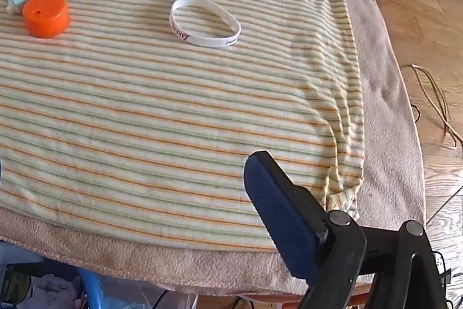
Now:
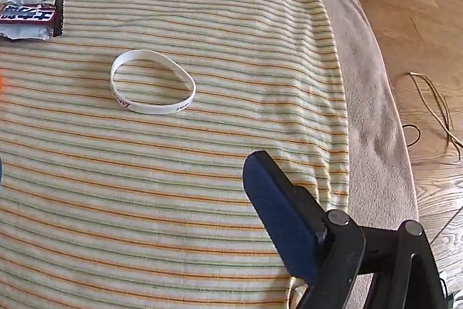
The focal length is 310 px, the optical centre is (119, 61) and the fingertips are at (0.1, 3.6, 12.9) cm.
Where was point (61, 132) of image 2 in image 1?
[129, 57]
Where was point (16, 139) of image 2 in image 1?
[88, 62]
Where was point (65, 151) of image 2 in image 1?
[134, 72]
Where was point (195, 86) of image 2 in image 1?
[240, 28]
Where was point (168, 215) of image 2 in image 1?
[226, 124]
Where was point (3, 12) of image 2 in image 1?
out of view
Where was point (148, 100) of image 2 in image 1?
[202, 35]
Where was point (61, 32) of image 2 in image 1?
out of view
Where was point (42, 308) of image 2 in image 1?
[114, 212]
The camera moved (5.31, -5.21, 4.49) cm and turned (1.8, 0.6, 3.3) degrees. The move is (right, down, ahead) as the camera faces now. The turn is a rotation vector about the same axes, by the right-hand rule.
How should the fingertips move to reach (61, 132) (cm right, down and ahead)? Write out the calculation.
Same point in image 1: (129, 57)
Lens distortion: small
Corrected for the turn = (129, 57) rotated by (-1.8, -0.6, -3.3) degrees = (126, 66)
Shift in y = 66 - 132 = -66 px
Pixels from centre = 66 - 61 = 5 px
Depth = (focal length * move down - pixels from centre * move ahead) / shift = (310 * (-5.21) - 5 * 4.49) / (-66) = (-1615.1 - 22.45) / (-66) = -1637.55 / (-66) = 24.8 cm
Right of the camera ≈ -4.8 cm
Down from the camera ≈ 5.9 cm
From the fingertips = (right, down, depth) - fingertips = (-4.8, 5.9, 24.8) - (0.1, 3.6, 12.9) = (-4.9, 2.3, 11.9) cm
Between the fingers? no
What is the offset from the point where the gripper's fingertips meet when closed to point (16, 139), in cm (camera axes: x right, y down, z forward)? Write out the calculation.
Same point in image 1: (88, 62)
Lens distortion: too large to triangulate
Estimated depth ≈ 23.9 cm
Right of the camera ≈ -8.5 cm
Down from the camera ≈ 6.4 cm
From the fingertips = (right, down, depth) - fingertips = (-8.5, 6.4, 23.9) - (0.1, 3.6, 12.9) = (-8.6, 2.8, 11.0) cm
Between the fingers? no
